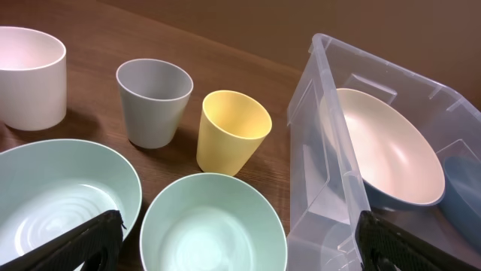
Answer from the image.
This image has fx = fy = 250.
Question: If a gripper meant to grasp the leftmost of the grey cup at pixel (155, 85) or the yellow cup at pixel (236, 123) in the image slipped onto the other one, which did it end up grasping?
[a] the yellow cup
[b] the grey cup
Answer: a

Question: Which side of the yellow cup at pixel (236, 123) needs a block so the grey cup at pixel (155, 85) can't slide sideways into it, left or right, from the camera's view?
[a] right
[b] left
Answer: b

